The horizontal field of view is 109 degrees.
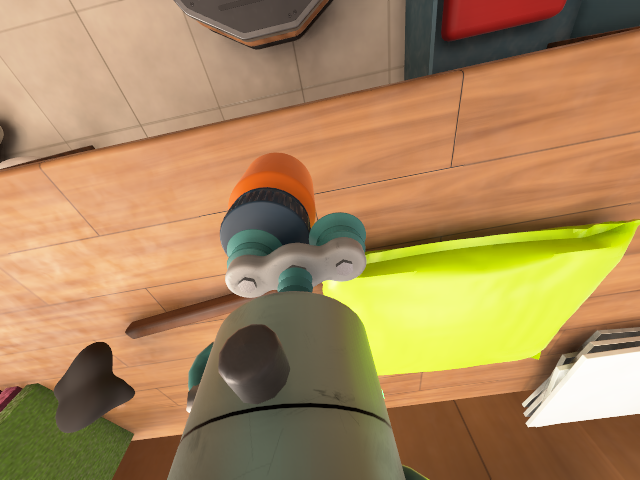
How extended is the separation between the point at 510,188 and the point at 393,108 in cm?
22.8

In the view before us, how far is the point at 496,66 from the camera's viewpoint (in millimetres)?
263

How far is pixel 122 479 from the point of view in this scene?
109.2 centimetres

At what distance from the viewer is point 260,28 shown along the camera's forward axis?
0.599 metres

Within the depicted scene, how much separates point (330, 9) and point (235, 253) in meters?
1.025

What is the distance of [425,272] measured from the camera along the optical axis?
1.116 feet

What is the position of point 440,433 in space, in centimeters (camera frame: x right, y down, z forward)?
(53.9, 86.6, 101.7)

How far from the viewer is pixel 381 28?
2.627 feet

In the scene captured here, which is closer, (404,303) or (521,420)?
(404,303)

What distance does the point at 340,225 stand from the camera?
0.117m

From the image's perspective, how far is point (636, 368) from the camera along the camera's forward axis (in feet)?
1.812

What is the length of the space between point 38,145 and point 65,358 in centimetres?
98.6

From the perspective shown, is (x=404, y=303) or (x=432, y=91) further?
(x=404, y=303)

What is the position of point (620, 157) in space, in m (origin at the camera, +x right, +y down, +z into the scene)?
(0.435, -0.119, 0.329)

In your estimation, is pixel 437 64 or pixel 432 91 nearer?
pixel 432 91

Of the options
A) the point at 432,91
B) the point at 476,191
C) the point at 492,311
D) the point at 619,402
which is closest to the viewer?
the point at 432,91

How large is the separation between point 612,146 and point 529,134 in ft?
0.429

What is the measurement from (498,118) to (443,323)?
0.313 meters

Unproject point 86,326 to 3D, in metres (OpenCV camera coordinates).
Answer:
(-0.496, 0.184, 0.483)

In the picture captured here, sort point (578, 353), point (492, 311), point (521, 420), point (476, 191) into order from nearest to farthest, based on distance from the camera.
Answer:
1. point (476, 191)
2. point (492, 311)
3. point (578, 353)
4. point (521, 420)

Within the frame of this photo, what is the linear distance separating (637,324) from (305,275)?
951 mm

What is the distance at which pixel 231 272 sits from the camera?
108 mm

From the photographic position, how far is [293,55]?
2.727 feet
